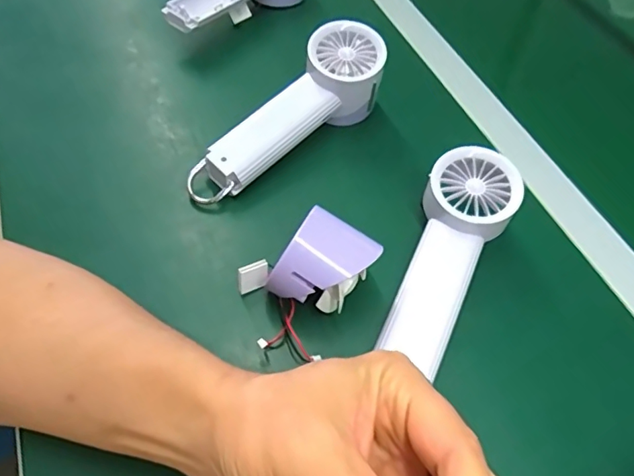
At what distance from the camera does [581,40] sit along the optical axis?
3.053 feet

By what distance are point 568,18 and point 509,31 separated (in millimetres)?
143

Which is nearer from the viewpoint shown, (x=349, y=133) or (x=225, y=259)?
(x=225, y=259)

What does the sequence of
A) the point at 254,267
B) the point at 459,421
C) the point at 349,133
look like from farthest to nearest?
the point at 349,133 → the point at 254,267 → the point at 459,421

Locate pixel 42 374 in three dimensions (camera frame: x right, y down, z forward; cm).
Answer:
(-12.9, 6.4, 23.8)

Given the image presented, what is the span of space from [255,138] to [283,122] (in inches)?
1.03

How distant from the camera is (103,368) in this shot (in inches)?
9.14

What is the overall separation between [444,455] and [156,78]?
42.1cm

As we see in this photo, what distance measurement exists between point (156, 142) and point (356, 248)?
212 millimetres

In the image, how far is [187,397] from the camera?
218 mm

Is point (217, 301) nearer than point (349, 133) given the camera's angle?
Yes

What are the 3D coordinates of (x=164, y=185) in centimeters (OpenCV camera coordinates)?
(-12.1, -4.1, 40.1)

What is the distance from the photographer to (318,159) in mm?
427

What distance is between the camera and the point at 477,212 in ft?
1.147

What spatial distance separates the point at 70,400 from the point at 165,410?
0.051 m

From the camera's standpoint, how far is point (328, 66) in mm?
407

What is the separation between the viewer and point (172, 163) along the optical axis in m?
0.411

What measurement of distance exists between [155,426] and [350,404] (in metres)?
0.091

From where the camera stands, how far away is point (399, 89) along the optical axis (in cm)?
46.2

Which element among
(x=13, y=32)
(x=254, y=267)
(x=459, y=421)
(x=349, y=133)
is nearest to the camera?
(x=459, y=421)

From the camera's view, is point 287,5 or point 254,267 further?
point 287,5

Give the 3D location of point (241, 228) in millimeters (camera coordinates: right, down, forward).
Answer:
(-57, -7, 383)

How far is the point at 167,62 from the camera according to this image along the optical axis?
48.9 cm
